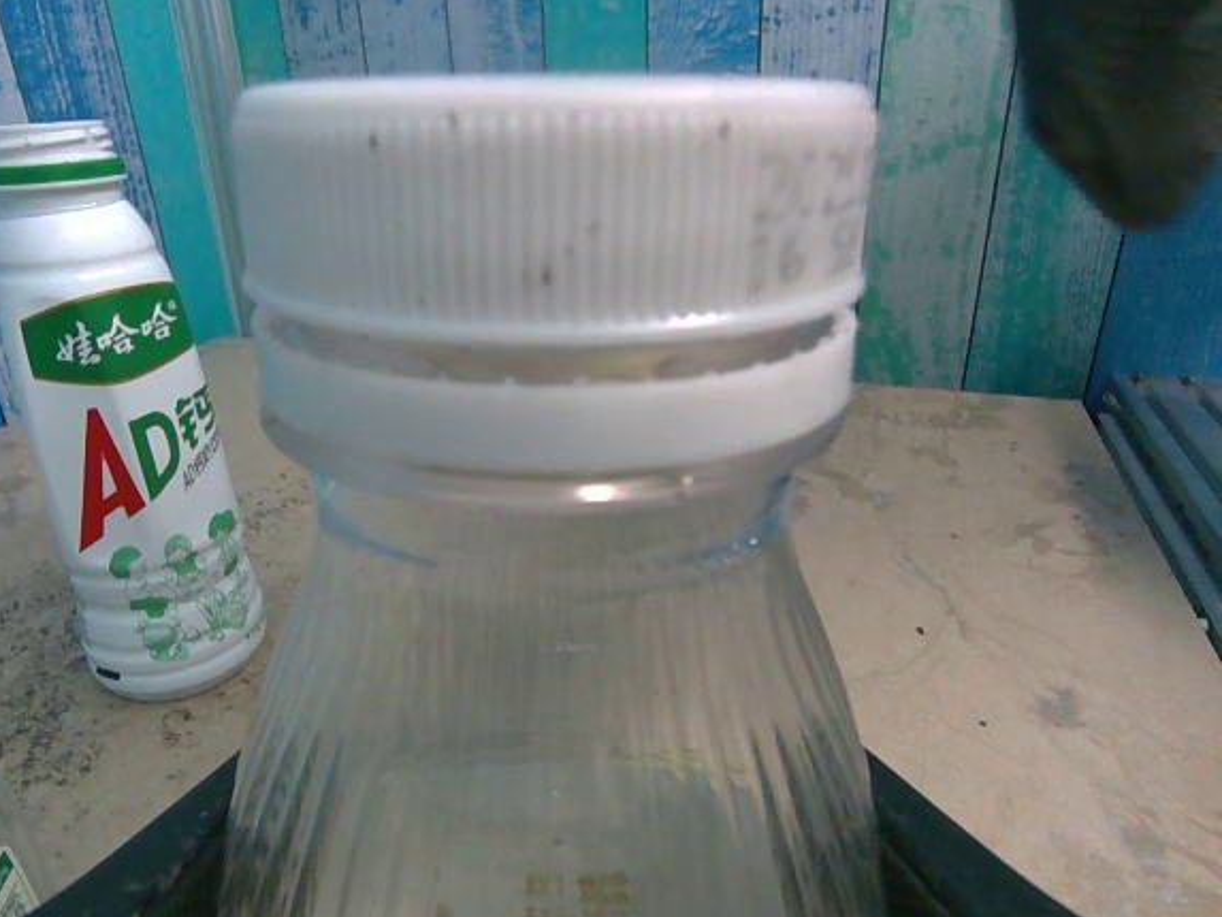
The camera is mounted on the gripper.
Operator: Guess the length of the white bottle seen at <109, 389>. Report lengths in mm. No need to be exact. Format: JSON
Robot: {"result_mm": 197}
Operator: For a two-finger grasp, how wide is the green label seen at <109, 335> in mm? No need to be exact. Format: JSON
Robot: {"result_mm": 28}
Operator: please estimate depth for the green label seen at <109, 335>
Report lengths in mm. No need to be exact. Format: JSON
Robot: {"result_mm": 256}
Operator: Taking depth into account, what's the distance between the white bottle seen at <109, 389> and the green label seen at <109, 335> in mm? No need to be exact. Format: JSON
Robot: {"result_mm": 17}
Operator: How far away from the viewer does the white bottle seen at <109, 389> sit in mm? No need to be exact. Format: JSON
Robot: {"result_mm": 260}
